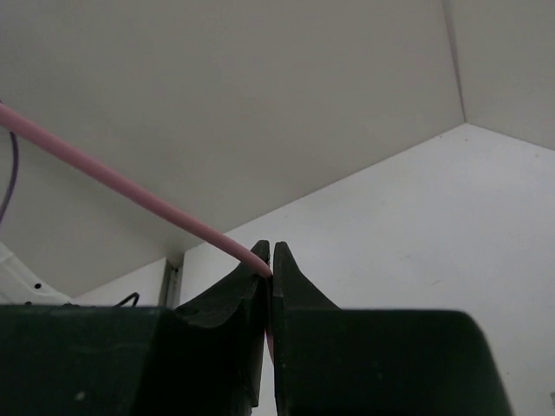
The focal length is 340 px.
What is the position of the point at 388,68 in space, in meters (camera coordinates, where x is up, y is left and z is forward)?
(0.277, -0.209, 0.687)

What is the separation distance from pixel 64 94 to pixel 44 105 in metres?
0.04

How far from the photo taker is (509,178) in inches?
21.66

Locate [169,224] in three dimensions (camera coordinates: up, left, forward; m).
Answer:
(-0.041, 0.248, 0.730)

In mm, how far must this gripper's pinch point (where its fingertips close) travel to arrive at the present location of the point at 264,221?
590

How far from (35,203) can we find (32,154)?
0.326 ft

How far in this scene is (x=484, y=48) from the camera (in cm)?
60.7

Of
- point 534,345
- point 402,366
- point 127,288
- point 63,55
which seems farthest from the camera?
point 127,288

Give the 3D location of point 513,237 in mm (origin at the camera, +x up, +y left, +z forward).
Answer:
(-43, -305, 450)

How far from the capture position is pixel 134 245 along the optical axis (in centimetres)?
73.5

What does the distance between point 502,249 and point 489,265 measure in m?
0.03

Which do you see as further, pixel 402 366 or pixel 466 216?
pixel 466 216

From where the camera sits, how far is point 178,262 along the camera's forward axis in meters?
0.76

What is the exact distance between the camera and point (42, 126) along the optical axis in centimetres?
59.4

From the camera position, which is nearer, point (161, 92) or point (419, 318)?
point (419, 318)

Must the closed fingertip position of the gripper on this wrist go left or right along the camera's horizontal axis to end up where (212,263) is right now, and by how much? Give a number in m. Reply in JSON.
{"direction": "left", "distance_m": 0.138}

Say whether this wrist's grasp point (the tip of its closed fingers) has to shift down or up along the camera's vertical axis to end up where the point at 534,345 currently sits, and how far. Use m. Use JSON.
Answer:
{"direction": "down", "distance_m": 0.119}

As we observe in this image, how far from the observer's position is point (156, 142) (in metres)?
0.65

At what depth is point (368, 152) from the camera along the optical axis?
0.76 metres

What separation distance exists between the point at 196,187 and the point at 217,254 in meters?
0.14

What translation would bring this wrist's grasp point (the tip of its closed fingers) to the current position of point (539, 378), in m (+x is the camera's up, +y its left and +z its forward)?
(-0.139, -0.239, 0.160)

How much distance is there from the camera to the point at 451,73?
2.353 feet

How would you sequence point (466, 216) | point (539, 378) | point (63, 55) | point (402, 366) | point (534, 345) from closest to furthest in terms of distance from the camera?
point (402, 366), point (539, 378), point (534, 345), point (466, 216), point (63, 55)

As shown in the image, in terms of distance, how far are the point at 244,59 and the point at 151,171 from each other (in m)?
0.28

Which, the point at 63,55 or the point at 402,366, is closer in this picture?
the point at 402,366

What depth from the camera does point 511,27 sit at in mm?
531

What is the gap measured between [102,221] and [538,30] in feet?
2.71
